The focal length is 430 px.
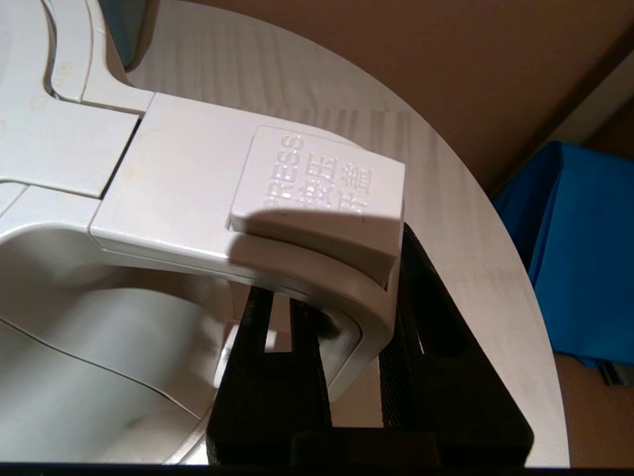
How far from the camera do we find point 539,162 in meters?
0.50

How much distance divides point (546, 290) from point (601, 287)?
0.214ft

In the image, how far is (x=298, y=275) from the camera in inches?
2.87

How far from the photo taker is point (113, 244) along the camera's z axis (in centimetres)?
7.2

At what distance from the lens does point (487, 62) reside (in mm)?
437

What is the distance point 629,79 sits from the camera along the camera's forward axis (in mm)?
456

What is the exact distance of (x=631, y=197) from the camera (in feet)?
1.53

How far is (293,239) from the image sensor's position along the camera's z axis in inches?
2.98

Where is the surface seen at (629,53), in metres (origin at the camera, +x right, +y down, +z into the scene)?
(0.314, -0.185, 0.430)

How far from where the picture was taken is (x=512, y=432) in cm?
6.6

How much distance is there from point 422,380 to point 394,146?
245 mm

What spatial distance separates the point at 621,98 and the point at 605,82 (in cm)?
3.6

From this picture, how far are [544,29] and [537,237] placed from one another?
0.21 metres

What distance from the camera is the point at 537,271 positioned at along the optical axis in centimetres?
45.8

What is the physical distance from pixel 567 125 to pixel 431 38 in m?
0.23

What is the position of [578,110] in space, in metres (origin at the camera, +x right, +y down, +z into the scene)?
(0.304, -0.148, 0.497)

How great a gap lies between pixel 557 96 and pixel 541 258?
188mm

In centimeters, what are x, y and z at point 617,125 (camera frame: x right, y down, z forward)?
(35.9, -13.4, 51.2)
